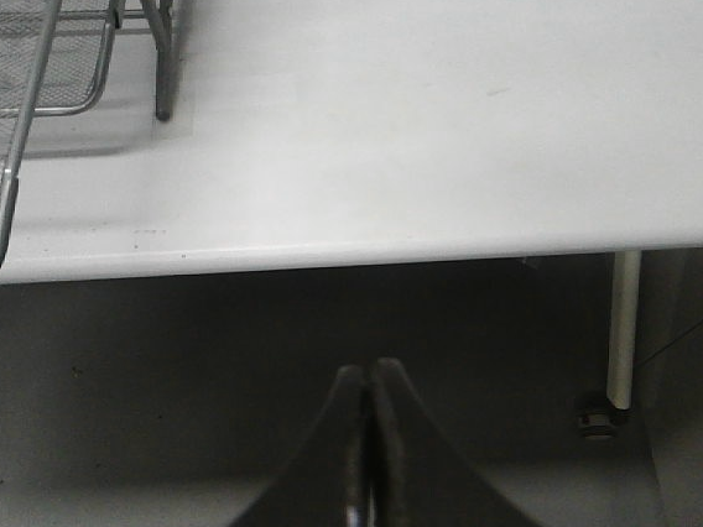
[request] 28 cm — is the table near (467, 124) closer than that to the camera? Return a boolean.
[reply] False
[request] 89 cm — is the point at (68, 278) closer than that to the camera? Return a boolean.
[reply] True
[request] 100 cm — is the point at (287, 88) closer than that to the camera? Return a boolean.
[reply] True
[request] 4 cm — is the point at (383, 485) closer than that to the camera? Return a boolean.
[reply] False
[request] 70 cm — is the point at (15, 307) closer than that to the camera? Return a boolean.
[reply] False
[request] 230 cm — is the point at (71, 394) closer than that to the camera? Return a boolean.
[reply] True
